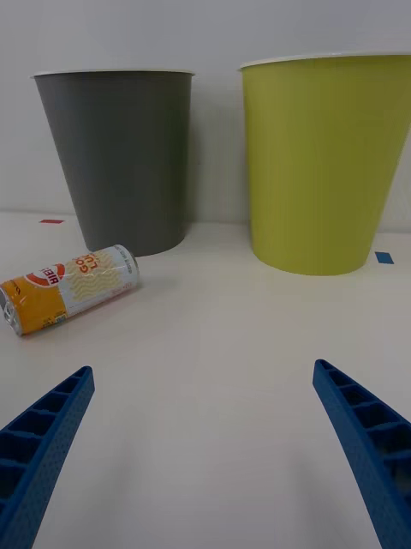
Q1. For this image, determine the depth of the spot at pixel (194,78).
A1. approximately 49.5cm

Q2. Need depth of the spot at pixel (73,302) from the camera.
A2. approximately 32.7cm

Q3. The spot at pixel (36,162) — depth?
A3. approximately 61.9cm

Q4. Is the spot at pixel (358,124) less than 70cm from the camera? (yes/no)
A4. yes

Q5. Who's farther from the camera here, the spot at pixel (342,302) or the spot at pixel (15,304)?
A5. the spot at pixel (342,302)

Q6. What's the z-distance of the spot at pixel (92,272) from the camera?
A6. approximately 33.9cm

